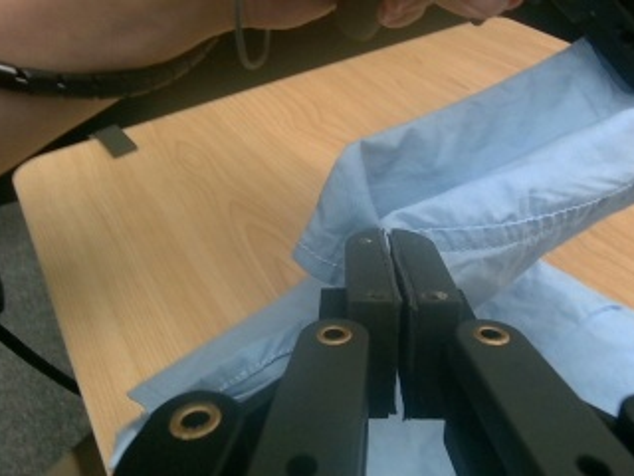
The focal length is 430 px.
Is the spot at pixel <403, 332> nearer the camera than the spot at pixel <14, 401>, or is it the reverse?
the spot at pixel <403, 332>
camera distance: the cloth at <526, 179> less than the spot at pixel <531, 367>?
no
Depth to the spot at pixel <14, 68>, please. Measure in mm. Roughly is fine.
approximately 161mm
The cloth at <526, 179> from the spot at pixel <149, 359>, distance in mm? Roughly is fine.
approximately 209mm
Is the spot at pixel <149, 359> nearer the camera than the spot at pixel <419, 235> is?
no
